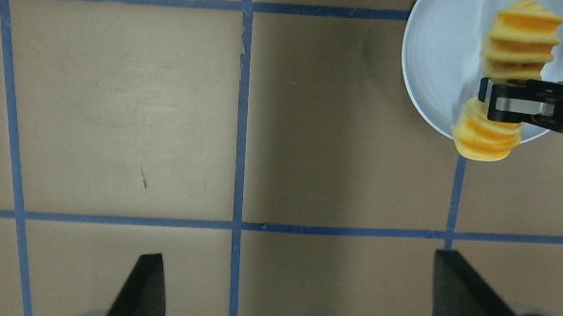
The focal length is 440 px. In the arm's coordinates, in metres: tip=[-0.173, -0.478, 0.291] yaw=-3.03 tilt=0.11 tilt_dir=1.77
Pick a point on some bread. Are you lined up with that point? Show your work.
Bread: pixel (515, 73)
Where the gripper would land: (272, 95)
Offset right in the image ≈ 0.208 m
Offset up in the image ≈ 0.029 m
Image right, in the arm's axes = (cos(yaw), sin(yaw)) = (cos(-3.03), sin(-3.03)) = (-0.994, -0.111)
Image up, in the arm's axes = (-sin(yaw), cos(yaw)) = (0.111, -0.994)
Move = offset right * image right + offset up * image up = 0.208 * (-0.994, -0.111) + 0.029 * (0.111, -0.994) = (-0.204, -0.052) m
New position = tip + move = (-0.173, -0.478) + (-0.204, -0.052) = (-0.377, -0.530) m
Distance to move = sqrt((-0.204)^2 + (-0.052)^2) = 0.211 m
Lined up (within 0.02 m)? 0.211 >= 0.02, so no
